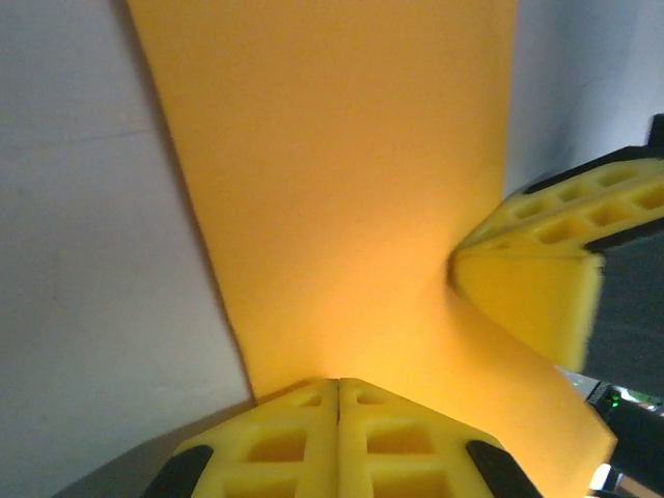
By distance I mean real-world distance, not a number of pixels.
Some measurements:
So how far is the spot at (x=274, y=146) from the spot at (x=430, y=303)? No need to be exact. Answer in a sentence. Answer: The straight-line distance between the spot at (x=274, y=146) and the spot at (x=430, y=303) is 73 mm.
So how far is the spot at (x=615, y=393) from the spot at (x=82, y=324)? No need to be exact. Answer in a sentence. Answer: The straight-line distance between the spot at (x=615, y=393) and the spot at (x=82, y=324) is 459 mm.
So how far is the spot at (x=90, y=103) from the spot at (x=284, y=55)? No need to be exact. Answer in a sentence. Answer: The straight-line distance between the spot at (x=90, y=103) and the spot at (x=284, y=55) is 31 mm.
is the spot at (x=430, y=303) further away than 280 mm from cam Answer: no
